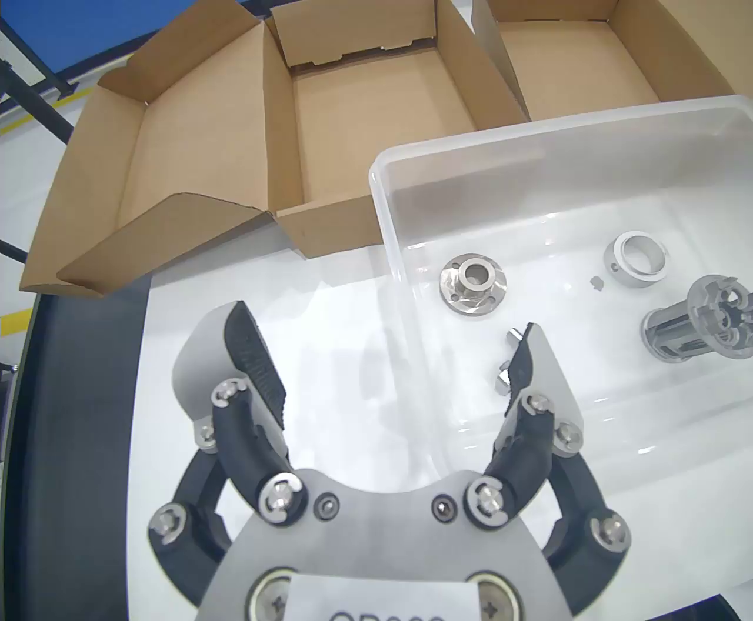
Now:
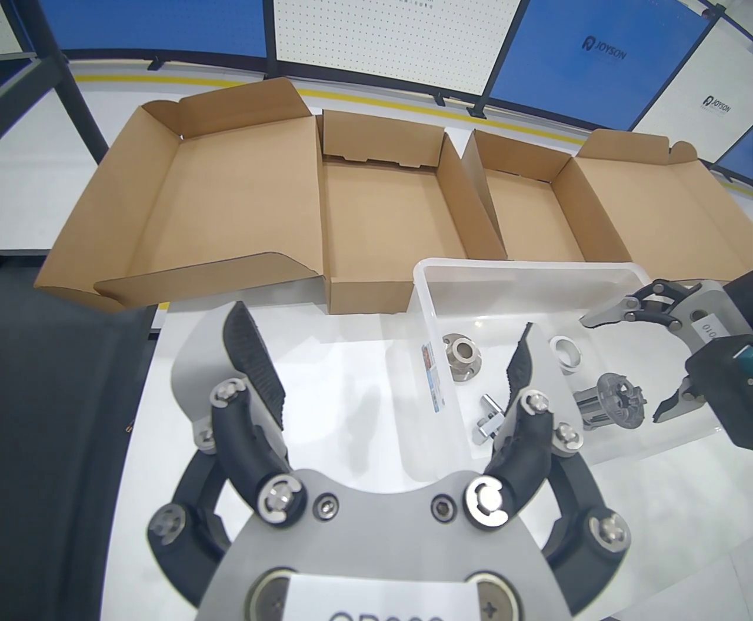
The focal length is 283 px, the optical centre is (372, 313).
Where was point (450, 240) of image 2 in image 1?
[457, 126]
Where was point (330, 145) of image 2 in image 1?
[290, 52]
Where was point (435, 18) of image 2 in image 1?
out of view
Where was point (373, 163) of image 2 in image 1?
[351, 59]
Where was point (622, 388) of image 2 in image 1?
[731, 297]
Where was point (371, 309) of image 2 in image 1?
[355, 242]
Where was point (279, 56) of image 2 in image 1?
out of view
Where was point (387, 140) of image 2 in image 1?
[361, 20]
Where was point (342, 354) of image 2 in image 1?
[325, 302]
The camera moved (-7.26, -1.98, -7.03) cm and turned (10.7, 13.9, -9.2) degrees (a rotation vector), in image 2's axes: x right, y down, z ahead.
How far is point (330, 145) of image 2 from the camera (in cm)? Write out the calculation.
In image 1: (290, 52)
Lens distortion: too large to triangulate
Estimated depth ≈ 44.4 cm
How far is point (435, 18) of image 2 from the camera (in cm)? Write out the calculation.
In image 1: out of view, so can't triangulate
Estimated depth ≈ 153.9 cm
